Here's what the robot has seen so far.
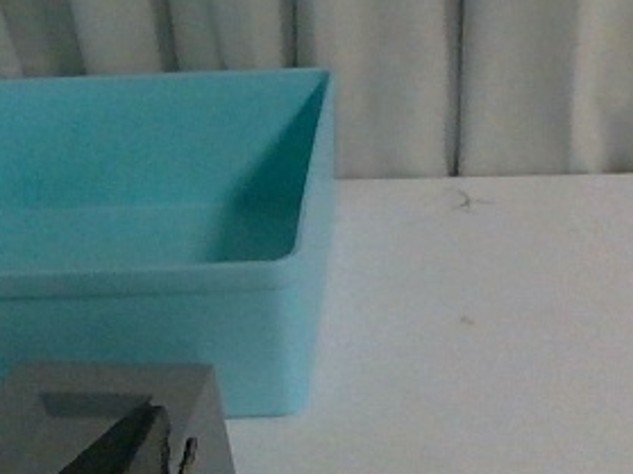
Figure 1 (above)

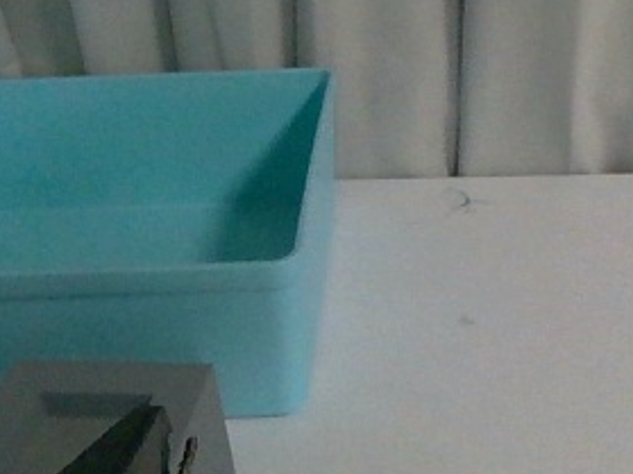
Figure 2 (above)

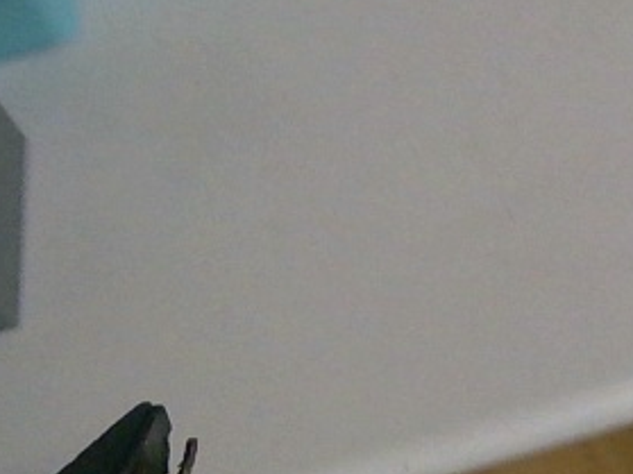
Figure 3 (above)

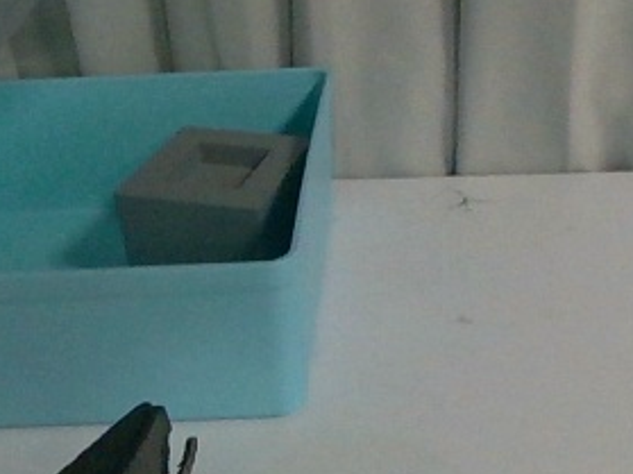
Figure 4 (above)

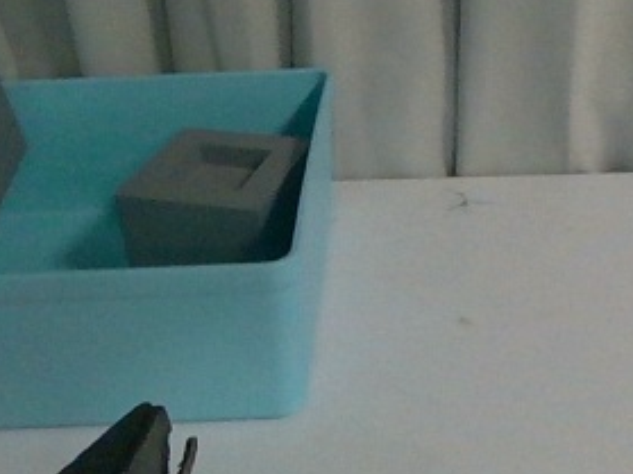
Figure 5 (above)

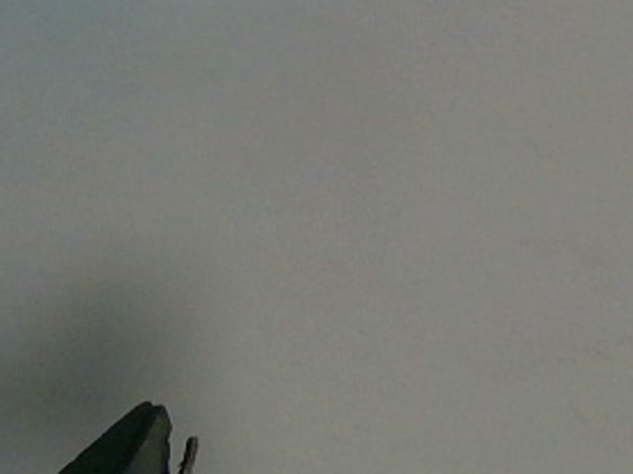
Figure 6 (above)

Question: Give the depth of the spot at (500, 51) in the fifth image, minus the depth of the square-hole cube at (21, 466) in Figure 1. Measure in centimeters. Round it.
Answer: 26cm

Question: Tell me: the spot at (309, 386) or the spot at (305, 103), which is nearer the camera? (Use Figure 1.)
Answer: The spot at (309, 386)

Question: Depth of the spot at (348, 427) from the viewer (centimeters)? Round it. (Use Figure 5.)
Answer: 48cm

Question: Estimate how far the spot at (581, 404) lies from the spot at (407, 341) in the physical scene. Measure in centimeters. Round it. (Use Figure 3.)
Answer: 7cm

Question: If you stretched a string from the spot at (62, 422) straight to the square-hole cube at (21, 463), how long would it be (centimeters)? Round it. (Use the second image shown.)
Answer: 3cm

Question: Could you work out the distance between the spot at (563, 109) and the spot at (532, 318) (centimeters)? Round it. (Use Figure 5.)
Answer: 18cm

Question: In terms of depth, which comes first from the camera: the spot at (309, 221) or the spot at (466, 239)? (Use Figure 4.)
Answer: The spot at (309, 221)

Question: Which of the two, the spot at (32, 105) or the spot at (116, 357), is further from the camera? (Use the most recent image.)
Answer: The spot at (32, 105)

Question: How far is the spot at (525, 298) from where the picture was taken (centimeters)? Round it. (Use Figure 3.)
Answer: 37cm

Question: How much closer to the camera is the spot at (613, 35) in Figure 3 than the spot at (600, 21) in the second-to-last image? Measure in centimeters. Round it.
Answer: 15cm

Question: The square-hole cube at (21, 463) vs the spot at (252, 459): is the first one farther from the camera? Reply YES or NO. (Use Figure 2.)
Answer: NO

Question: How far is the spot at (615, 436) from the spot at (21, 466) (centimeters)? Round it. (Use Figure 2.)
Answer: 28cm

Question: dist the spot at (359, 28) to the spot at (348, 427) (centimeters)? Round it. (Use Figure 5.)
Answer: 28cm

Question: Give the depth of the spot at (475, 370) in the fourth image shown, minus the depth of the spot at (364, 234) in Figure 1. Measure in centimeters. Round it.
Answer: -13cm

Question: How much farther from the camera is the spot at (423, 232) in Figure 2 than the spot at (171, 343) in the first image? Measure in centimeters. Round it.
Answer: 17cm

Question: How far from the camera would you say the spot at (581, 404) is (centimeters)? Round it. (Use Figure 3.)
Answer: 33cm

